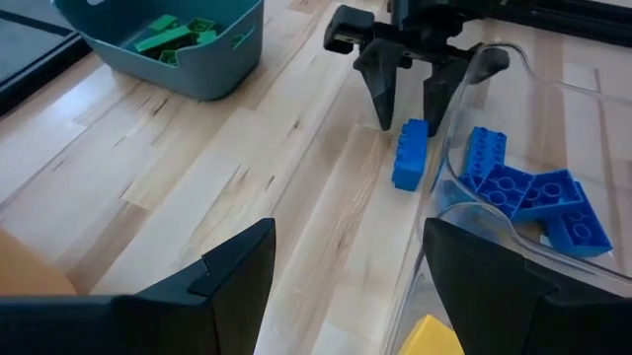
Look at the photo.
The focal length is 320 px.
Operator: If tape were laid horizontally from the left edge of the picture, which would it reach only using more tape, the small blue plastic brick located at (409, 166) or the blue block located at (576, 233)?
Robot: the blue block
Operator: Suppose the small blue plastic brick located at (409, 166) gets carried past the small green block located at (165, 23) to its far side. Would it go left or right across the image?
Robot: left
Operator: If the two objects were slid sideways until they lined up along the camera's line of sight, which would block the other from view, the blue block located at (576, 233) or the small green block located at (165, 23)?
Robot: the blue block
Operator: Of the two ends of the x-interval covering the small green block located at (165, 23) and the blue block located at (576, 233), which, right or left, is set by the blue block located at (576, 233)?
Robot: right
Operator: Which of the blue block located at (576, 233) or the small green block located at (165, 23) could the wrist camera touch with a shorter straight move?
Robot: the blue block
